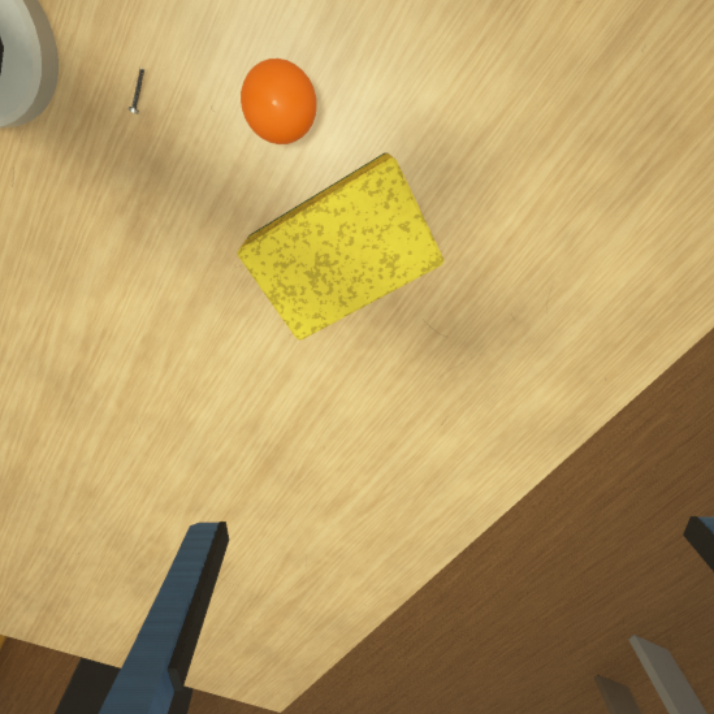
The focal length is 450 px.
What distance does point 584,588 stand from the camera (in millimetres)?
2010

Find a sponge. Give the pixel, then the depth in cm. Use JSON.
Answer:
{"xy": [342, 249], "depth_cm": 28.0}

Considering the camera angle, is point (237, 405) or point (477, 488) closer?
point (237, 405)

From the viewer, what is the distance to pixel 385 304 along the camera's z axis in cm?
34.2

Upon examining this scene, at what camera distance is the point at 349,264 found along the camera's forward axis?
11.20 inches

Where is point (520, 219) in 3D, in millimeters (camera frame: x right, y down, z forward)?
(114, -96, 314)

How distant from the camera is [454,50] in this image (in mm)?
266

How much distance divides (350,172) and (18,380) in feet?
1.01

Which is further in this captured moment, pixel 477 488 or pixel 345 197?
pixel 477 488

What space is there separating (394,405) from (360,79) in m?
0.24

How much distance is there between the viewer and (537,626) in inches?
84.11

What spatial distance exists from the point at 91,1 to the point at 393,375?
301mm

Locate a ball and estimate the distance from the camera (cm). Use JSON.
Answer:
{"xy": [278, 102], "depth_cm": 23.8}

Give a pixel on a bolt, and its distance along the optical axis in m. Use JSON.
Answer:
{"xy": [137, 92], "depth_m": 0.267}

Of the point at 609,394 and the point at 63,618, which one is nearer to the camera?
the point at 609,394

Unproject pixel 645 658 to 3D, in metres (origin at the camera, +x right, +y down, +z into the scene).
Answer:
(1.343, 1.404, 2.106)

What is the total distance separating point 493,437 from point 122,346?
32.0cm

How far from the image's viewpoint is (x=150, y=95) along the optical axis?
0.890ft

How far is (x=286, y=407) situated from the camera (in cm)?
38.3

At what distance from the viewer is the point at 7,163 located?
0.29 metres
